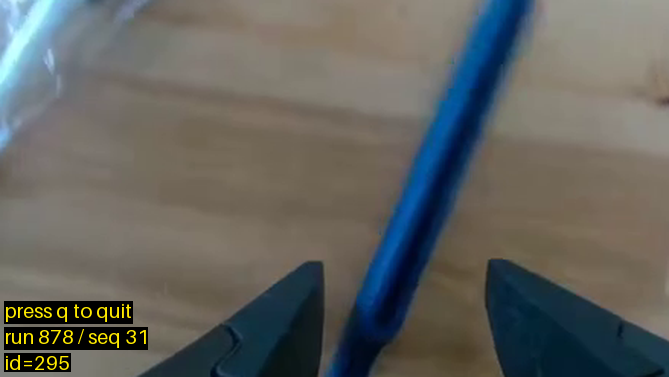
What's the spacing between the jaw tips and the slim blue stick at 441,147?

Around 3.1 centimeters to the slim blue stick at 441,147.

